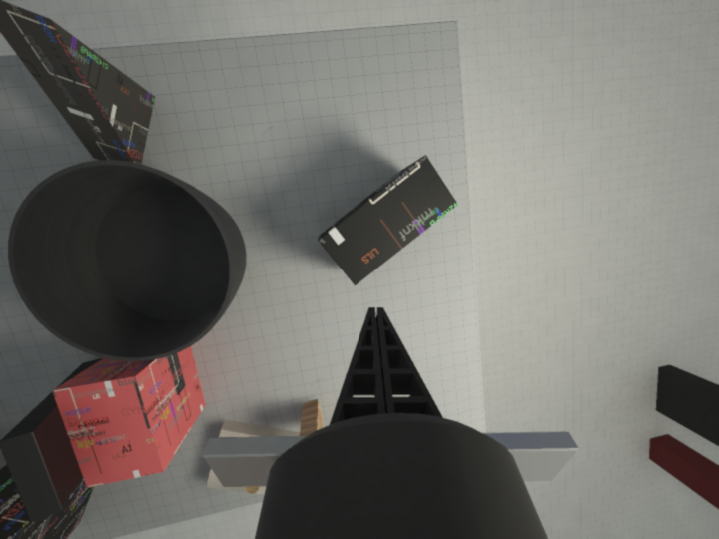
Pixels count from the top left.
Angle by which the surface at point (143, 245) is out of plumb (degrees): 90°
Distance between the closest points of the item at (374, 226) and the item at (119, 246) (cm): 7.2 centimeters
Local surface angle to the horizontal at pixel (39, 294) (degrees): 87°
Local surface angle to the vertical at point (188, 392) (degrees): 0°
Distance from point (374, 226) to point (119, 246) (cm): 26.2 centimeters
